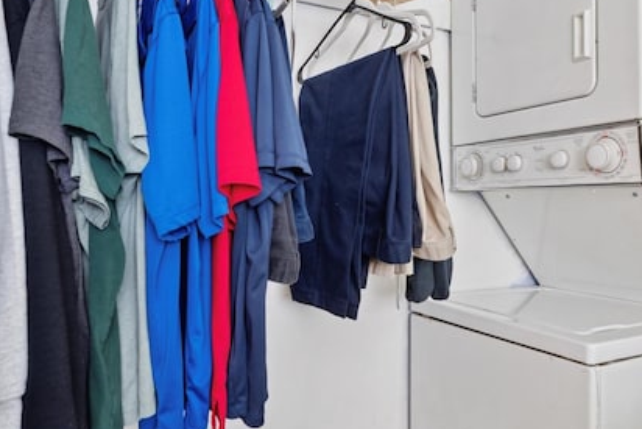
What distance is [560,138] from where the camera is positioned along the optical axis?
142 centimetres

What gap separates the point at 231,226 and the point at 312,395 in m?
0.97

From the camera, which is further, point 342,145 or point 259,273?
point 342,145

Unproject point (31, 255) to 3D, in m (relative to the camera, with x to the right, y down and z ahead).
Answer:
(-0.47, 0.07, 0.89)

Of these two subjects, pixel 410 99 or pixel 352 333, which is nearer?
pixel 410 99

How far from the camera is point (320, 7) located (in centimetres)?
173

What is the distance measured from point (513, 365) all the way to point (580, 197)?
1.91 feet

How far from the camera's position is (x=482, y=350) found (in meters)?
1.53

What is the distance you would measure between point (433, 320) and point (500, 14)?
109cm

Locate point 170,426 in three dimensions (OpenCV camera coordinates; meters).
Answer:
(-0.30, 0.43, 1.06)

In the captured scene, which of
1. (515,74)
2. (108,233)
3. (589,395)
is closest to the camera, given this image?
(108,233)

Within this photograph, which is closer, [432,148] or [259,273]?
[259,273]

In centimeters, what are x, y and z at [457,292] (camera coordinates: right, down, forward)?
(54, 31, 193)

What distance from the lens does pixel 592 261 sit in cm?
168

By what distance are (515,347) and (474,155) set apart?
2.33 ft

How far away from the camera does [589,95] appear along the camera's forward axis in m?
1.31

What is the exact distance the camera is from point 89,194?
91 cm

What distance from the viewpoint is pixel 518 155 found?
157 centimetres

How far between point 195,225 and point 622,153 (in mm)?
1082

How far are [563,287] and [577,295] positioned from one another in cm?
11

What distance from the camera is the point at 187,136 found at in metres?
1.02

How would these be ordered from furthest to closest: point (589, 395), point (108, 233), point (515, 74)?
point (515, 74) → point (589, 395) → point (108, 233)

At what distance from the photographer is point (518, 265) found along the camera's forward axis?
2.04m
